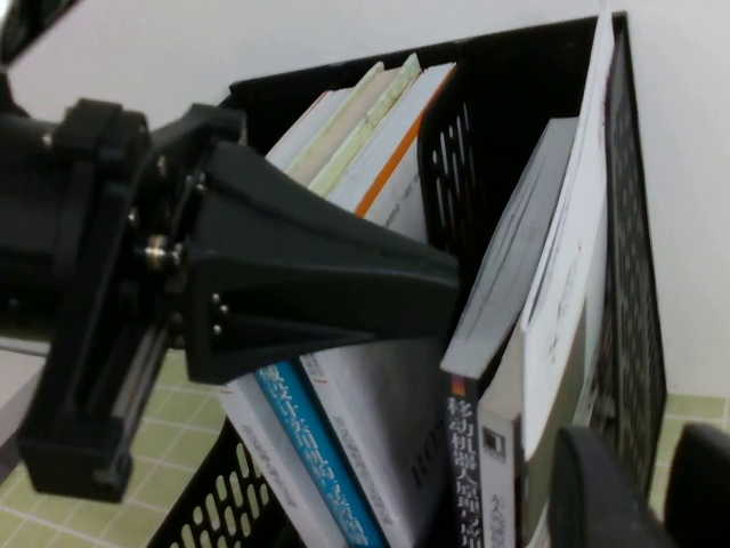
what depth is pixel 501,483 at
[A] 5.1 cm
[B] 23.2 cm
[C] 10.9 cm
B
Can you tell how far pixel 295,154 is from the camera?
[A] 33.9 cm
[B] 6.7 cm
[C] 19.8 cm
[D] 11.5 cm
A
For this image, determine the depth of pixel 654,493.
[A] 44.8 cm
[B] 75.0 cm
A
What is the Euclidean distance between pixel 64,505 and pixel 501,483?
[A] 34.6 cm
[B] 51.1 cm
B
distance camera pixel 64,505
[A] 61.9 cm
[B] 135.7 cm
A
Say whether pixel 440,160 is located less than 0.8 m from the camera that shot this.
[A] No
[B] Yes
B
